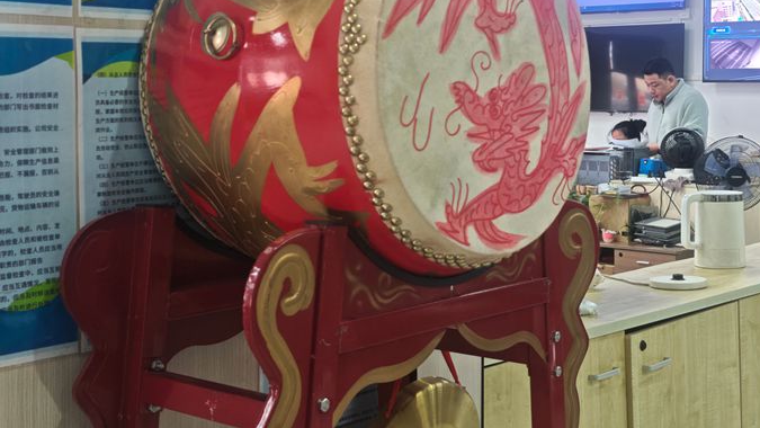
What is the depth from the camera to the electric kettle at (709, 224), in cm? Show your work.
Edge pixels: (712, 190), (712, 269)
Actual size across the line of sight ≈ 22.6 cm
Apparent size = 269 − 190 = 79 px
Focal length ≈ 1200 px
Depth = focal length × actual size / apparent size = 1200 × 22.6 / 79 = 343.3 cm
